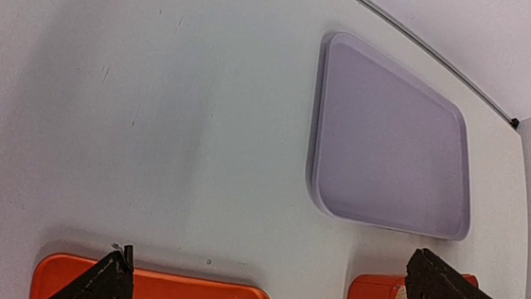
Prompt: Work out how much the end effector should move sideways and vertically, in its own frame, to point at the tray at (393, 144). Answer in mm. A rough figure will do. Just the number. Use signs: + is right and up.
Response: [151, -113]

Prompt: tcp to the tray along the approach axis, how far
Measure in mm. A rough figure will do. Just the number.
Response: 263

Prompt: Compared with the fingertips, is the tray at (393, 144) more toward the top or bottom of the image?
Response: top

